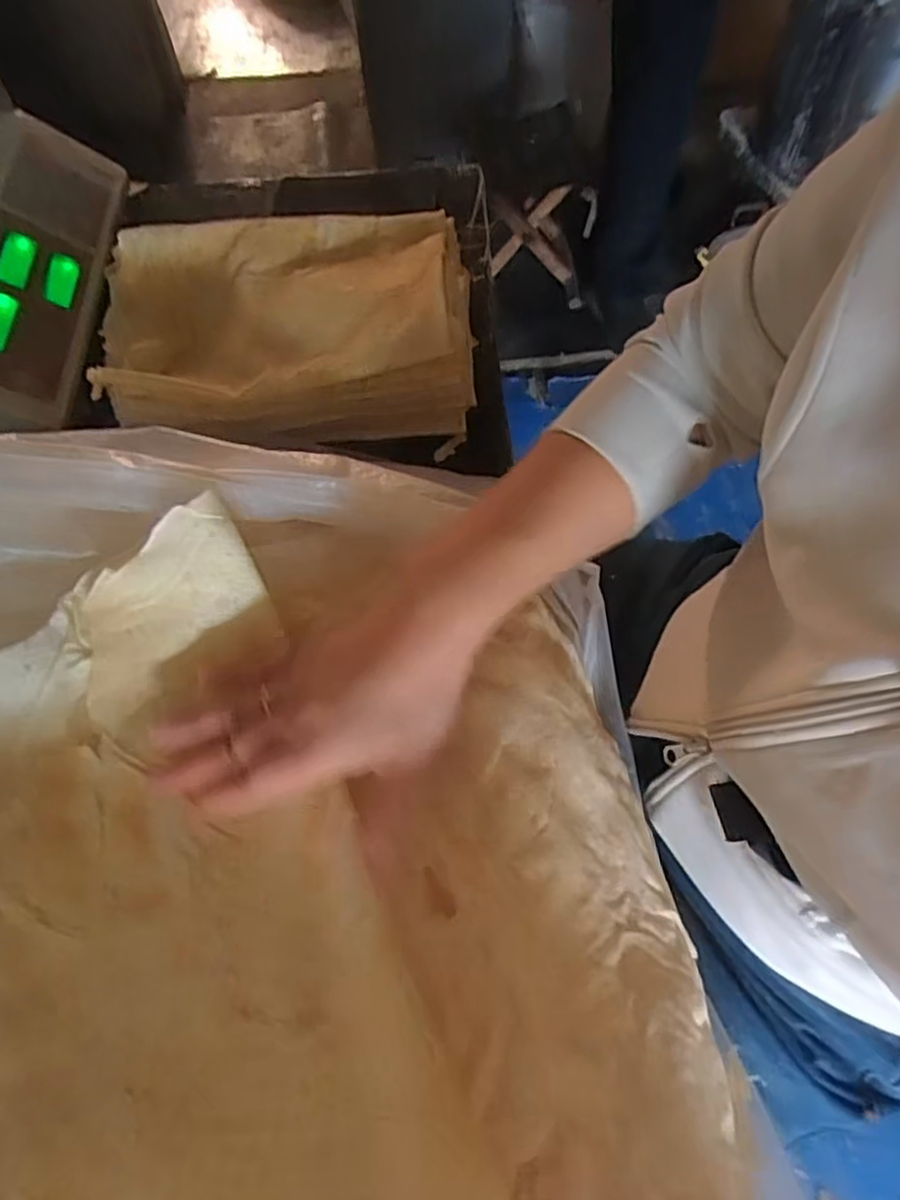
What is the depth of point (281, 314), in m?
0.50
